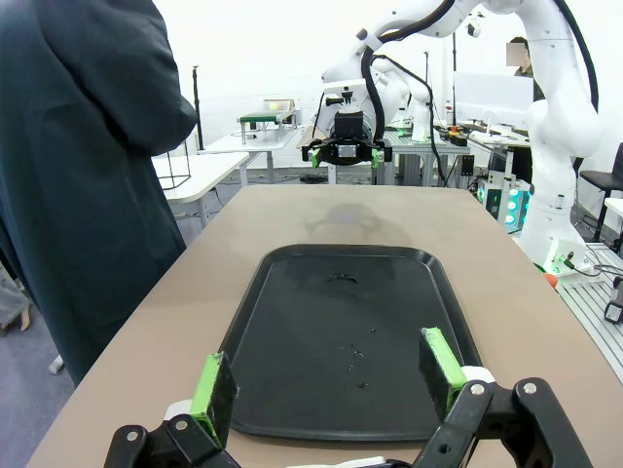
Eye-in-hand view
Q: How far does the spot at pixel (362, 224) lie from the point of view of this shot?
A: 661 millimetres, roughly.
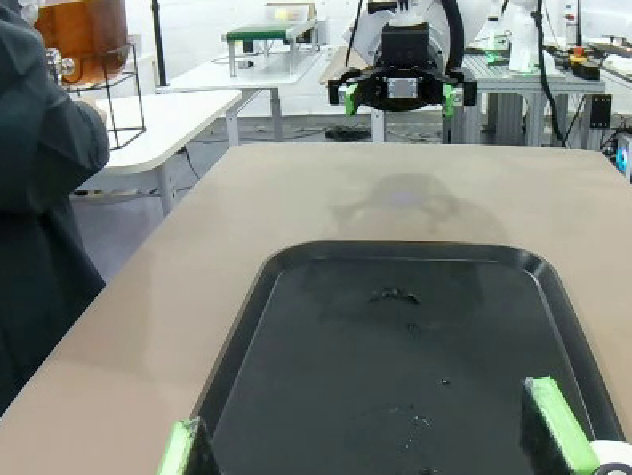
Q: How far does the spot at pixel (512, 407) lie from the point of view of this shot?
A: 356 millimetres, roughly.
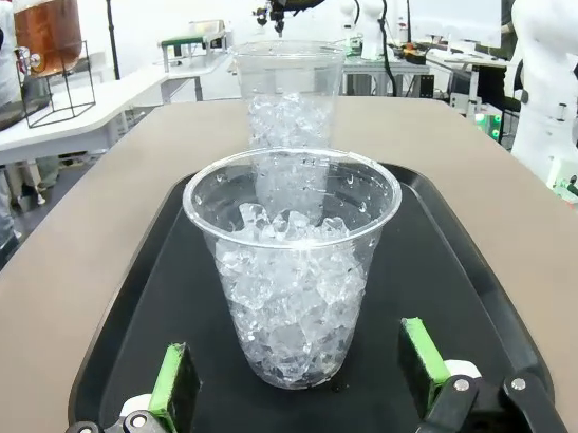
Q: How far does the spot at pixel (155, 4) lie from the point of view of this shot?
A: 2804 millimetres, roughly.
